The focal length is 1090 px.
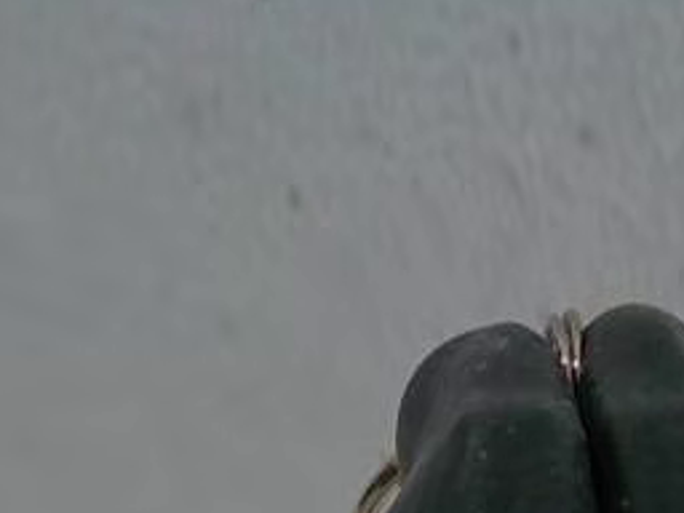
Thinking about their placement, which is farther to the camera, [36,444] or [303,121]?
[36,444]

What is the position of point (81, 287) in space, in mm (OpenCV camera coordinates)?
(-50, 6, 220)

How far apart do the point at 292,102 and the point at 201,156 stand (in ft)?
0.073

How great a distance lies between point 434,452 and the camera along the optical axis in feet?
0.245

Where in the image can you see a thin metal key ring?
(562, 335)

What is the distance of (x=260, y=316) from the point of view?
200mm

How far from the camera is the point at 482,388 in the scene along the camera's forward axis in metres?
0.082

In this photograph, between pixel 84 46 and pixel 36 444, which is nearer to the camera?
pixel 84 46

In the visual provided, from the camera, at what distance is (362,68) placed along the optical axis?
17.0 cm

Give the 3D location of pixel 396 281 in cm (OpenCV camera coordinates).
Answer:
(0.9, 0.4, 18.2)

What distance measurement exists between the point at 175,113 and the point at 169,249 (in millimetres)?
27

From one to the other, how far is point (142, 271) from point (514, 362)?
5.17 inches

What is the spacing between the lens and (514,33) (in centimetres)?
15.5

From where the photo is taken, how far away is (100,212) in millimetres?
210

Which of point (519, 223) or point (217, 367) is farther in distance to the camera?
point (217, 367)

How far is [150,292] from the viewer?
0.211 m

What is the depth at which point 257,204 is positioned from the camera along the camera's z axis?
19.0 cm

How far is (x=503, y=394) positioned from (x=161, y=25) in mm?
123
